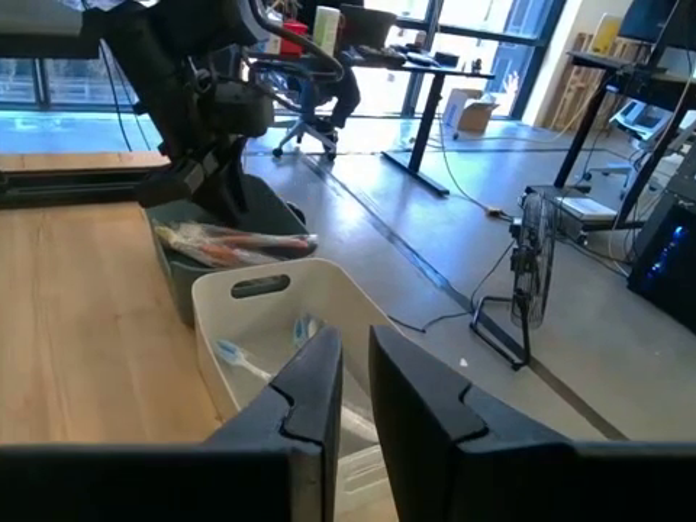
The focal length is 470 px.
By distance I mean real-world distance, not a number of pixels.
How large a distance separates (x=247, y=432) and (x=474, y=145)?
4.53 meters

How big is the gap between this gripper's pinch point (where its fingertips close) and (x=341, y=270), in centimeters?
31.7

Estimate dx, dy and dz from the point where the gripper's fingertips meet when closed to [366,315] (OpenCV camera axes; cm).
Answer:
(1.2, 2.8, 29.6)

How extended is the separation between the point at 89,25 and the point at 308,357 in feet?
1.34

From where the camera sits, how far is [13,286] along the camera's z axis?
1.418 feet

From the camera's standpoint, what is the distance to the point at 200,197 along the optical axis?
0.45m

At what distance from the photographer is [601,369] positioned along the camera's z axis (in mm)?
1931

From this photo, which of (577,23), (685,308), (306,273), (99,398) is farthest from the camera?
(577,23)

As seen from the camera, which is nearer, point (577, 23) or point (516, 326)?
point (516, 326)

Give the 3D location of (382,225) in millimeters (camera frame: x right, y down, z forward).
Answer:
(185, -198, 2635)

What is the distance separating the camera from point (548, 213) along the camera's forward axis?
188.3 cm

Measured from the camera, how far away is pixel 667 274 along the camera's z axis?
2434 mm

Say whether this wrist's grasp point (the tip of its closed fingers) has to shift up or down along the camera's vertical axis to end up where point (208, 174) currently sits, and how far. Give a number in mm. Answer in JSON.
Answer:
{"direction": "up", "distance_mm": 95}

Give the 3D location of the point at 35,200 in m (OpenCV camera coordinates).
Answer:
(-0.392, -0.076, 0.558)

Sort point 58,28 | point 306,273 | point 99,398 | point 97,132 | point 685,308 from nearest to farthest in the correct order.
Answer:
point 99,398 < point 306,273 < point 58,28 < point 685,308 < point 97,132

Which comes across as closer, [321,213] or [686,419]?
[686,419]

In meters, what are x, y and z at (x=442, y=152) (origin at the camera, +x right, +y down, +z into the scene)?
(0.782, -0.900, 3.959)

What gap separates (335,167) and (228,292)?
2.95 metres

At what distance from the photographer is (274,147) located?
3335 mm

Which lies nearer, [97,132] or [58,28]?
[58,28]

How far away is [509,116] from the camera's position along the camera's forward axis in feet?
17.11

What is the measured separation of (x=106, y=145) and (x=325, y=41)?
1.52 m

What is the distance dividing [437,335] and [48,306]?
5.313ft

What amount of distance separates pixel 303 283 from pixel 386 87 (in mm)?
4009

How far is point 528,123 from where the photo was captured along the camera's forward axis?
5.29 m

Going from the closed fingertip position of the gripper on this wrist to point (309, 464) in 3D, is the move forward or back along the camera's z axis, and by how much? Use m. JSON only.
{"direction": "back", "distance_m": 0.064}

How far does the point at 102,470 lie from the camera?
33 millimetres
